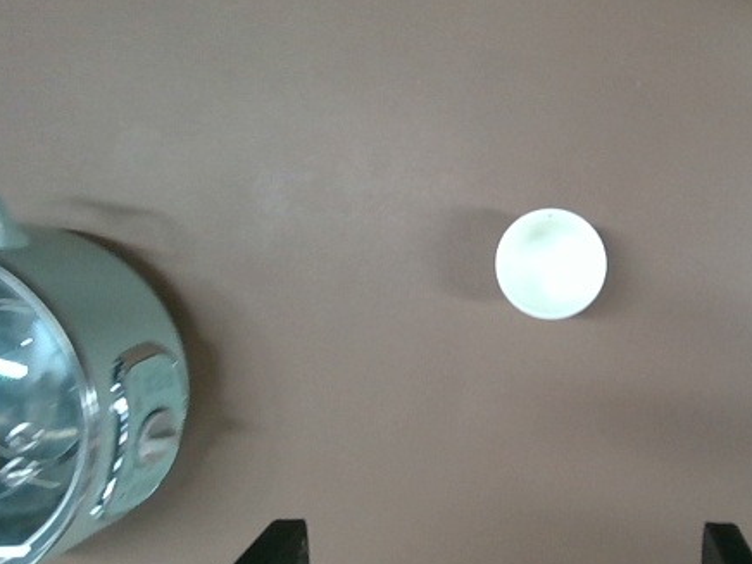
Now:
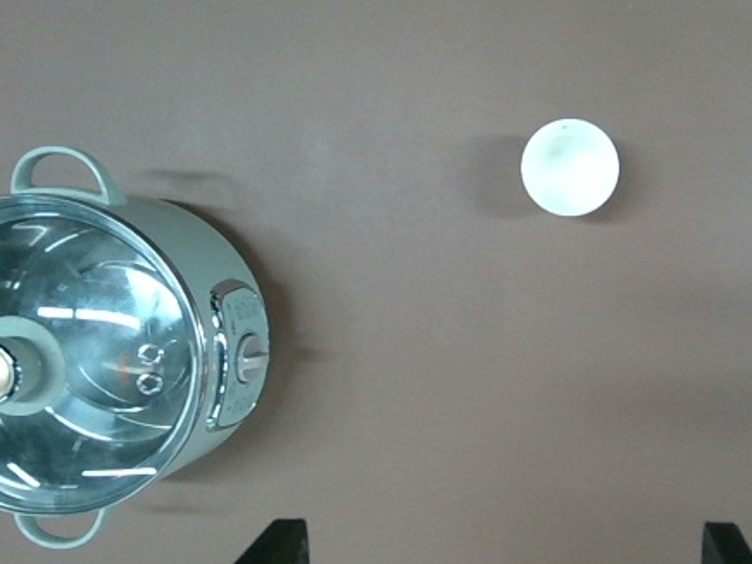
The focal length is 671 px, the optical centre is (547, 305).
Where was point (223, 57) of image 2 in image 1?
[175, 81]
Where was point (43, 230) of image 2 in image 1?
out of view
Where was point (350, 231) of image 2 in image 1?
[297, 294]
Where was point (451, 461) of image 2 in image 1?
[380, 562]
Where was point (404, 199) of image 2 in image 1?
[362, 265]
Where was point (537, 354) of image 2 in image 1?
[491, 454]
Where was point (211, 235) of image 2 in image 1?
[131, 285]
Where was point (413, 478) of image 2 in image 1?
out of view
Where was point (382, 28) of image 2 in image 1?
[360, 72]
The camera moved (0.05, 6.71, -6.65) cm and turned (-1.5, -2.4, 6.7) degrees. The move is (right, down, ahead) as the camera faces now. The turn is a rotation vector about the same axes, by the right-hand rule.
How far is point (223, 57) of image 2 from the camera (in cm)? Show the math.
Match in image 1: (175, 81)
Lens distortion: small
Corrected for the turn = (175, 81) rotated by (1.5, 2.4, -6.7) degrees = (184, 110)
Parallax in y = 110 - 57 = 53 px
Pixels from centre = 110 - 305 = -195 px
Depth = (focal length * move down - pixels from centre * move ahead) / parallax = (671 * 6.71 - (-195) * (-6.65)) / 53 = (4502.41 - 1296.75) / 53 = 3205.66 / 53 = 60.5 cm
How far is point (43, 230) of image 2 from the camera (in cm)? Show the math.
Match in image 1: out of view, so can't triangulate
Depth by eye ≈ 52.0 cm
